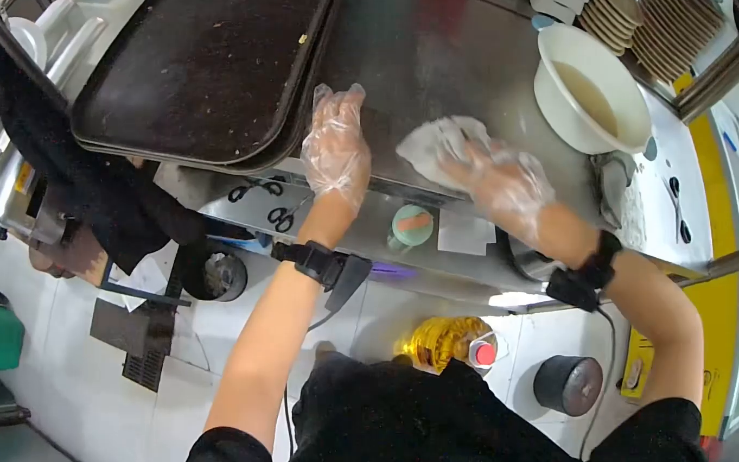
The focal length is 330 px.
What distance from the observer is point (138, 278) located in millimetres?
1036

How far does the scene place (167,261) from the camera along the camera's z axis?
104.5 cm

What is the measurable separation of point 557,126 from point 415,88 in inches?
9.43

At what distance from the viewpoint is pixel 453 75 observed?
1.538ft

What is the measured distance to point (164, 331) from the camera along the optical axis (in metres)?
1.122

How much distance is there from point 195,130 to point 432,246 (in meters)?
0.659

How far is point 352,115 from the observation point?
14.21 inches

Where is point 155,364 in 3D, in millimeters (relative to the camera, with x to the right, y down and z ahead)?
(-882, 586, 1112)

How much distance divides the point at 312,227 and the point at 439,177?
0.535 ft

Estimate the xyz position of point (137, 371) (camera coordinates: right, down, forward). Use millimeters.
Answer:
(-982, 636, 1096)

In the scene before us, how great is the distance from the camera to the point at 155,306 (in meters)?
1.074

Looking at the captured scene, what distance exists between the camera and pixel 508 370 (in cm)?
131.5

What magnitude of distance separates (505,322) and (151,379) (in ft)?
5.367

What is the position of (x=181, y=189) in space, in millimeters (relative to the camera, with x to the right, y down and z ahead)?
(-507, -109, 796)

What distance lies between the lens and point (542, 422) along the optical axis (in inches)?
47.36

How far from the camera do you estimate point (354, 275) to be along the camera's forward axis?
1.259ft

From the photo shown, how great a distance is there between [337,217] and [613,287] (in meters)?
0.312

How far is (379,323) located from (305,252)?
98.6 centimetres
